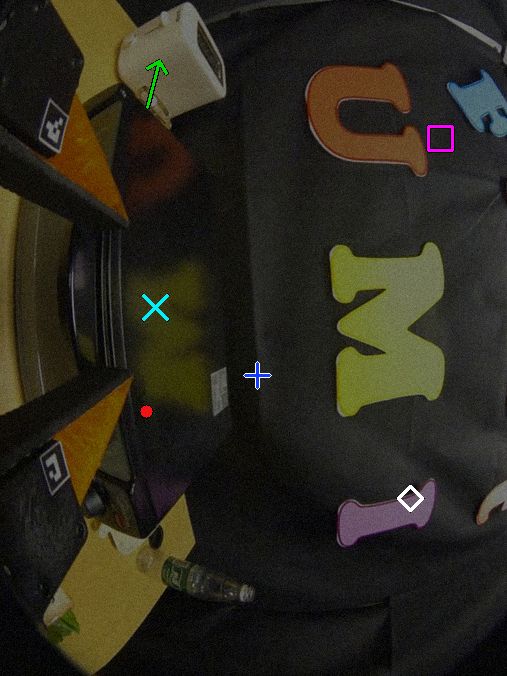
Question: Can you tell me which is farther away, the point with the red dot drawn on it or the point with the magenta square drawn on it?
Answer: The point with the magenta square drawn on it

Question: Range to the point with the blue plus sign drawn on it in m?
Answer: Around 0.570 m

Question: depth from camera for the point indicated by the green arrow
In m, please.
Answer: Around 0.287 m

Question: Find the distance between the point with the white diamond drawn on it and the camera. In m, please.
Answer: Around 0.548 m

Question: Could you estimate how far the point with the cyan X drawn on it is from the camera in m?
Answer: Around 0.201 m

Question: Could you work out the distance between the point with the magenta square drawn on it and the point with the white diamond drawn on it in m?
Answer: Around 0.859 m

